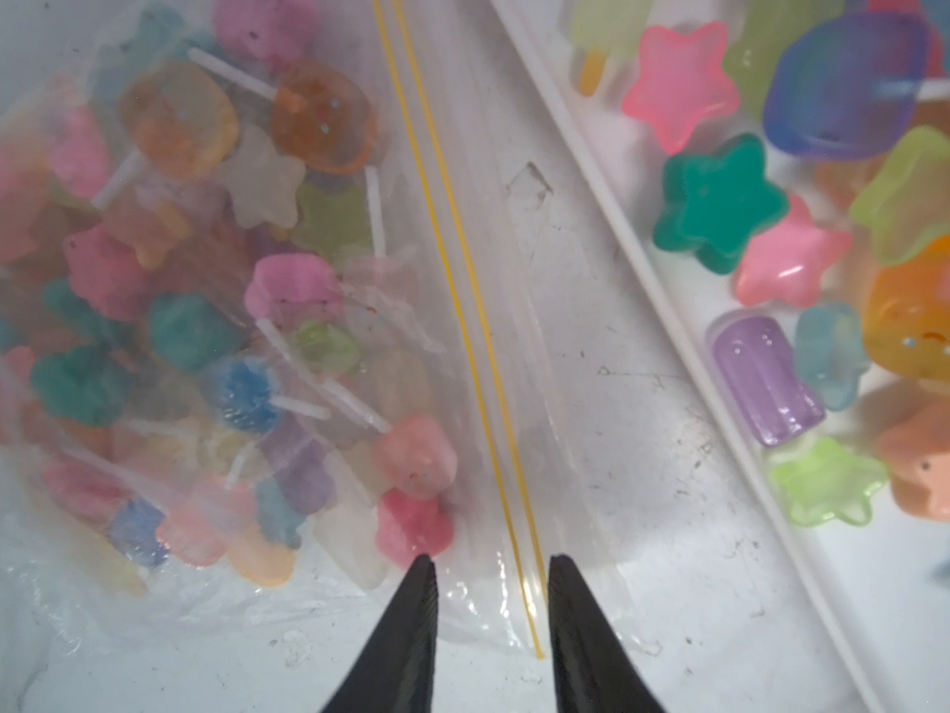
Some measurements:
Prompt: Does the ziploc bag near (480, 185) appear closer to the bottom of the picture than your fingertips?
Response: no

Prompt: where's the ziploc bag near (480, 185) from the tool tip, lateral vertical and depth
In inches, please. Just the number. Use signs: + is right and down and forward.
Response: (-0.2, -3.1, 1.7)

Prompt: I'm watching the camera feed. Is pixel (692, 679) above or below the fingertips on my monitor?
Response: below

